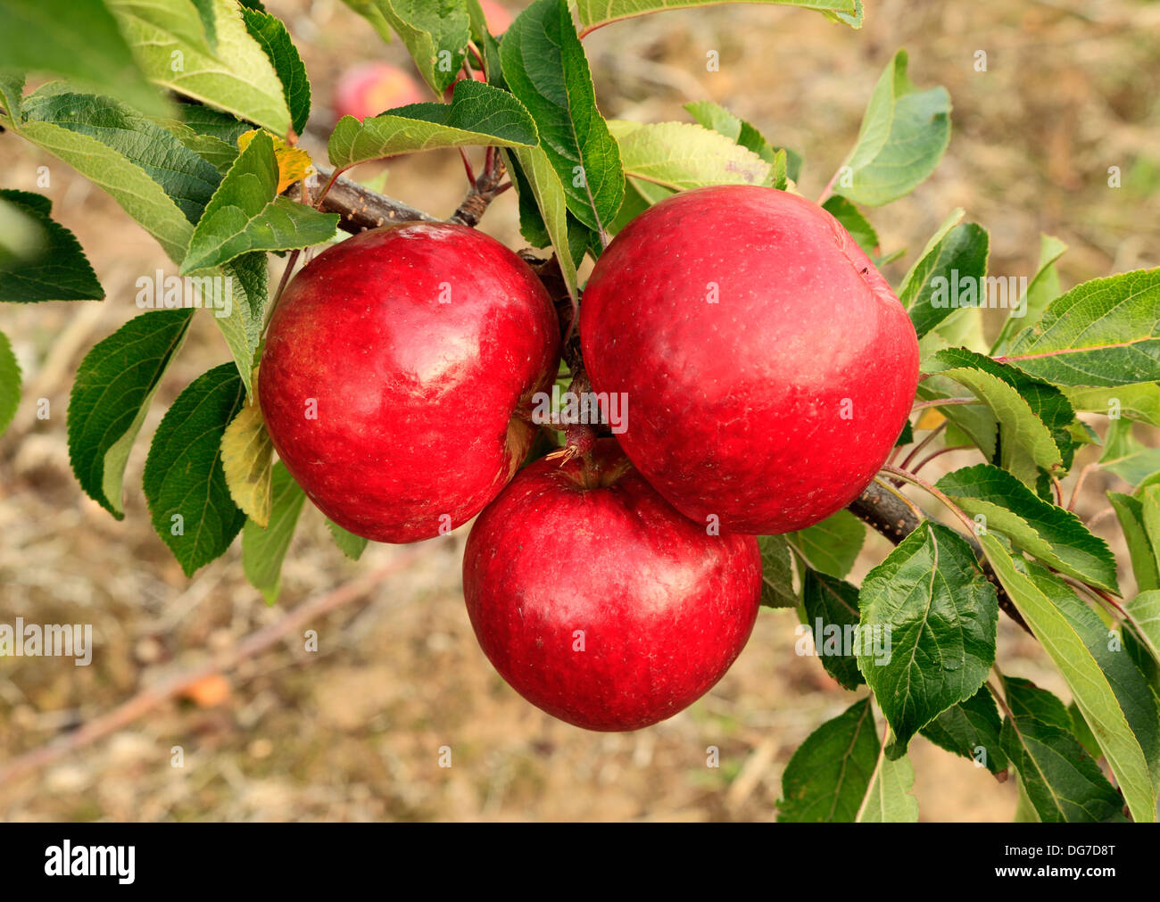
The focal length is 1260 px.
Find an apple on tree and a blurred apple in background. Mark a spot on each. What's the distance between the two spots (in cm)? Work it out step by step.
Apple on tree: at (750, 356), depth ~ 26.1 cm
Blurred apple in background: at (375, 91), depth ~ 89.0 cm
Offset across the image ~ 29.6 cm
Depth offset = 89.0 - 26.1 = 62.9 cm
Distance = sqrt(offset across the image**2 + depth offset**2) = sqrt(29.6**2 + 62.9**2) = 69.5 cm
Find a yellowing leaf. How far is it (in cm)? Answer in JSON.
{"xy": [248, 459], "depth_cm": 30.5}
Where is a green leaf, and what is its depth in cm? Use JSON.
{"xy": [927, 627], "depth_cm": 28.9}
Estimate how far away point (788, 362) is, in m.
0.26
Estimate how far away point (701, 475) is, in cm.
27.1
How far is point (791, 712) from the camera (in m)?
0.77
